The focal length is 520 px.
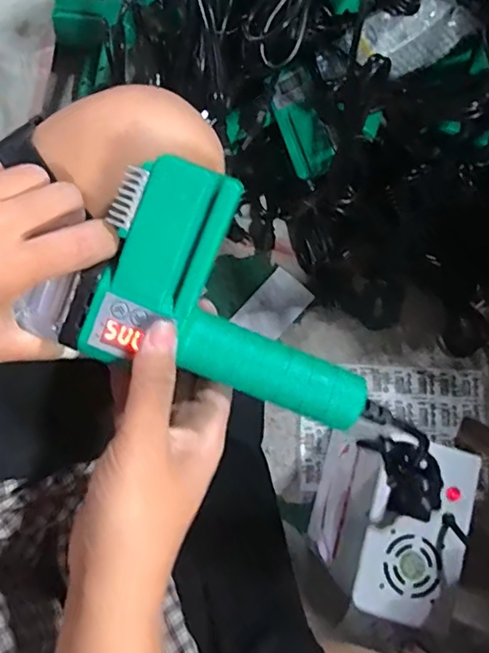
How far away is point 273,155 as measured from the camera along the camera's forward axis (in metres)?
0.704

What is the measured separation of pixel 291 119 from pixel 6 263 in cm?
37.4

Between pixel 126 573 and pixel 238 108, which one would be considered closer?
pixel 126 573

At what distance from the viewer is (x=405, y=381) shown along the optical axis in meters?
0.778

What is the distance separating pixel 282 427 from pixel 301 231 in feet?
0.902

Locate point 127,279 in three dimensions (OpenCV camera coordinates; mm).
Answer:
(-58, -25, 254)

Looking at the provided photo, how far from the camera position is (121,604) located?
229 millimetres

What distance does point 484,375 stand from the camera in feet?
2.605

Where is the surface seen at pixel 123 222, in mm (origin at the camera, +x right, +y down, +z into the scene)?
(-59, -51, 246)

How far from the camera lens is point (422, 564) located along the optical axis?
548 millimetres

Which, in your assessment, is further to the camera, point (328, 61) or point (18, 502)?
point (328, 61)

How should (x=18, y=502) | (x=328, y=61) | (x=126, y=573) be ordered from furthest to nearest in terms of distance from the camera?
1. (x=328, y=61)
2. (x=18, y=502)
3. (x=126, y=573)

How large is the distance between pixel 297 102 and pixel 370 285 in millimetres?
345

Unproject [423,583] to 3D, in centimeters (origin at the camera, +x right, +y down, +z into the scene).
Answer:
(16.9, 24.0, 54.9)

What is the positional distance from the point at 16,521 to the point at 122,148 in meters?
0.248

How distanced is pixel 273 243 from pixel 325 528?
0.366 m

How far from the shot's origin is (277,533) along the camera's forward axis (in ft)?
1.646

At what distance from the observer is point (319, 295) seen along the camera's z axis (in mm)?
771

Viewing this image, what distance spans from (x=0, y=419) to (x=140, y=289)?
138 mm

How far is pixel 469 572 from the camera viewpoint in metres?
0.779

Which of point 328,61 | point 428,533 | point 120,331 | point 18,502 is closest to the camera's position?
point 120,331

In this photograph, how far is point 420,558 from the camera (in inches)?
21.59
